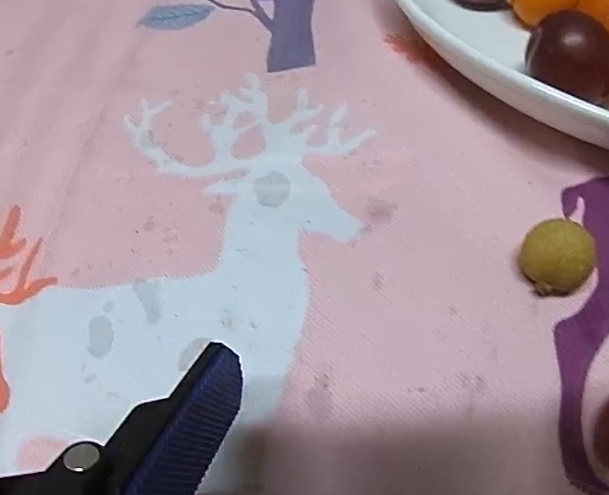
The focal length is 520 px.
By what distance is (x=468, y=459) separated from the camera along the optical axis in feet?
0.418

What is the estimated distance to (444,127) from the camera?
19.7 centimetres

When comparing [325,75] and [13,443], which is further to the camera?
[325,75]

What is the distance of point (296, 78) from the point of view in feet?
0.742

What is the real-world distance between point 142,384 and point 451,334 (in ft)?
0.310

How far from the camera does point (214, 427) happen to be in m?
0.106

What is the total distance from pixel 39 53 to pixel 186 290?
0.620ft

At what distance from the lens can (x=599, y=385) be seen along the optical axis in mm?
133

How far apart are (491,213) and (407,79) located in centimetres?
7.9

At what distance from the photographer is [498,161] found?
184 millimetres

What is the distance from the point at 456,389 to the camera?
0.140 metres

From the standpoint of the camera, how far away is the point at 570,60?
6.64 inches

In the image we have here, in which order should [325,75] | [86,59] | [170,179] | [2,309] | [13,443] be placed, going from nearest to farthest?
1. [13,443]
2. [2,309]
3. [170,179]
4. [325,75]
5. [86,59]

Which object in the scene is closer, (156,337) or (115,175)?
(156,337)

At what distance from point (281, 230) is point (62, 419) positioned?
3.81 inches

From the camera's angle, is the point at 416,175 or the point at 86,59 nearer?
the point at 416,175

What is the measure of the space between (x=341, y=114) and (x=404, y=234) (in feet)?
0.215

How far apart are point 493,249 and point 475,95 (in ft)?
0.256

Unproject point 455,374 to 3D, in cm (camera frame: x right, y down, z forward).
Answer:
(4.2, 3.7, 14.2)

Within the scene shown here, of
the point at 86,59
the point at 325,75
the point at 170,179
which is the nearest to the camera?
the point at 170,179

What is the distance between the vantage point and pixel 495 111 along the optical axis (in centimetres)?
19.9

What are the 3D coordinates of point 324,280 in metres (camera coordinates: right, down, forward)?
(0.006, 0.010, 0.165)

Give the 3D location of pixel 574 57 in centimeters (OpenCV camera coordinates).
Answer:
(9.9, -7.2, 16.8)
